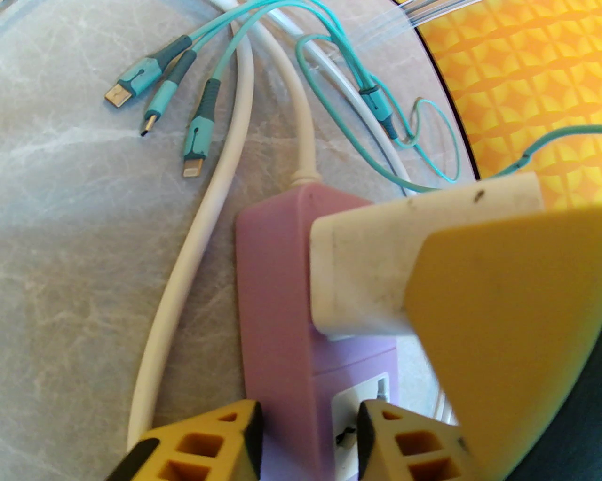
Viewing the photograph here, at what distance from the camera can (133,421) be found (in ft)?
0.24

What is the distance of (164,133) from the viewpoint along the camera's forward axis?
0.10 m

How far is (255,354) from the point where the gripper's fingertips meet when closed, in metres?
0.02

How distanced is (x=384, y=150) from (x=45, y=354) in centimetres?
19.8

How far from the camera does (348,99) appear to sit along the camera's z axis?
169 millimetres

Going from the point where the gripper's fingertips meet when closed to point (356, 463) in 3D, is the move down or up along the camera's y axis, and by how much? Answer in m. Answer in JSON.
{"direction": "down", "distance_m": 0.025}

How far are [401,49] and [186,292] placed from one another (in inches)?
12.83

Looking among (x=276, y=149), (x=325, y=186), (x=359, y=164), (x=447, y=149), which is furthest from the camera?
(x=447, y=149)

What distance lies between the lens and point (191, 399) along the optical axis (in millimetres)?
88

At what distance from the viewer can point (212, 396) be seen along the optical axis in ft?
0.31

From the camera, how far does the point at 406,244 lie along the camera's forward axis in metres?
0.06

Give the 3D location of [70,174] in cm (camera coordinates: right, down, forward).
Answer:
(-6.9, -2.3, 7.2)

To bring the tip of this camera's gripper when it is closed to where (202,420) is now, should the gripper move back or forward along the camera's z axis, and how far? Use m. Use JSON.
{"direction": "back", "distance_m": 0.020}

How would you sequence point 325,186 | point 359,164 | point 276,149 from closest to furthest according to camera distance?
point 325,186 → point 276,149 → point 359,164

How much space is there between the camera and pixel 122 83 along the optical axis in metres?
0.08

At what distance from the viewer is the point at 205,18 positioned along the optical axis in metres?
0.11

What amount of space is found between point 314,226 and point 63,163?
3.10 inches

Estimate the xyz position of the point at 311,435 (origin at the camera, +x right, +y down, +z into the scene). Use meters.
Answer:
(0.003, 0.051, 0.077)

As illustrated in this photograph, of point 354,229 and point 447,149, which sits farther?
point 447,149

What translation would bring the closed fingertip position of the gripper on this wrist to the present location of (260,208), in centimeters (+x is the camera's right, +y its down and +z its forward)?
(-0.7, -5.9, 0.5)

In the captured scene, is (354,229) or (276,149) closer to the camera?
(354,229)

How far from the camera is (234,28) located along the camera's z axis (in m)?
0.12

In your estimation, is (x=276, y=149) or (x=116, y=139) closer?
(x=116, y=139)

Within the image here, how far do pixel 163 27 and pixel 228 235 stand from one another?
0.315 ft

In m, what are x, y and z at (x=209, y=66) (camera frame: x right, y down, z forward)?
(-0.038, -0.077, 0.110)

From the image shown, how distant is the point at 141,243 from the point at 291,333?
2.04 inches
